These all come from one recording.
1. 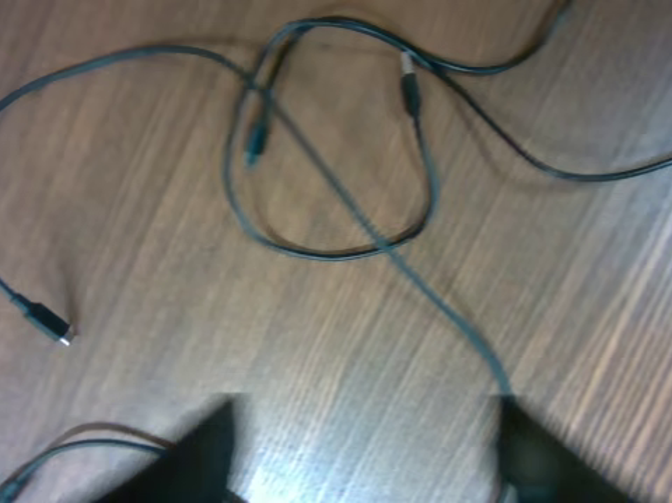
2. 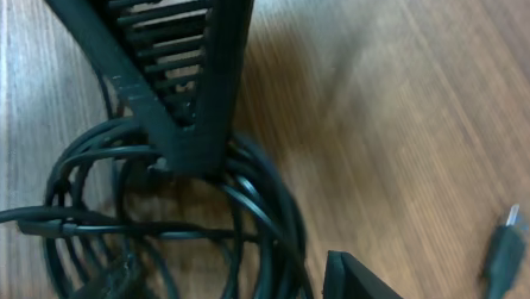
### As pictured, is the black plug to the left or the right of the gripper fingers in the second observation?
Right.

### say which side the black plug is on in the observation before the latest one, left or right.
Left.

